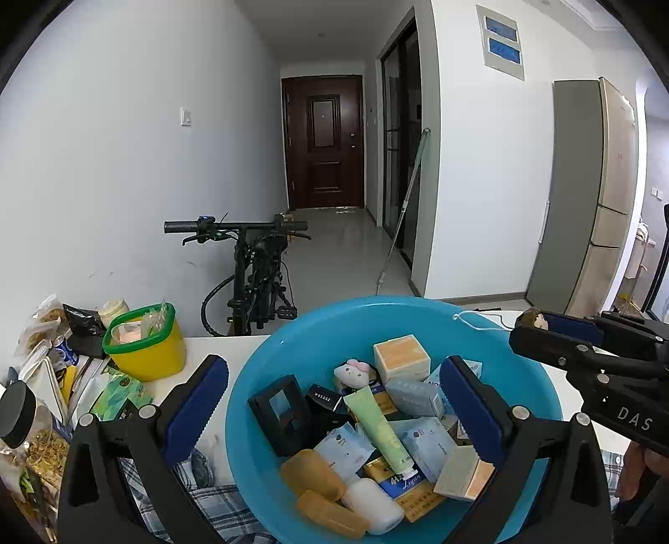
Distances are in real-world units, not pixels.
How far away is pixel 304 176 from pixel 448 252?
9.521 ft

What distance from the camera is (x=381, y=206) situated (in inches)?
124.22

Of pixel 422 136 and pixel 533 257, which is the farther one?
pixel 533 257

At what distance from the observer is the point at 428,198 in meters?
1.45

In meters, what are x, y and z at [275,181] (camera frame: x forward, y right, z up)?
(2.981, -0.730, 1.267)

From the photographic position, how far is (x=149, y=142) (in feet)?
2.13

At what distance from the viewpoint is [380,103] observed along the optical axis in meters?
2.47

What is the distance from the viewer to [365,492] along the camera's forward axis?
177 millimetres

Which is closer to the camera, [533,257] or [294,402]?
[294,402]

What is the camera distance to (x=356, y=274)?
7.161ft

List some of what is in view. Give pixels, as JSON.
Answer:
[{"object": "jar", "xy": [25, 431]}]

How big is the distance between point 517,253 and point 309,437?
6.155 ft

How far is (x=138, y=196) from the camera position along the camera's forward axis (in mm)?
647

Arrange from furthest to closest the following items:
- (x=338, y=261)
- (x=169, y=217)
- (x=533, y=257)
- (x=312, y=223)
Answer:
(x=312, y=223), (x=338, y=261), (x=533, y=257), (x=169, y=217)

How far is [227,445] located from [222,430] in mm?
133

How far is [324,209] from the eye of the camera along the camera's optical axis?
400.9cm

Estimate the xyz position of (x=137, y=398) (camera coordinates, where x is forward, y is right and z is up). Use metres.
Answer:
(0.261, -0.282, -0.166)

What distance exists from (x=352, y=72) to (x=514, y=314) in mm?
4024
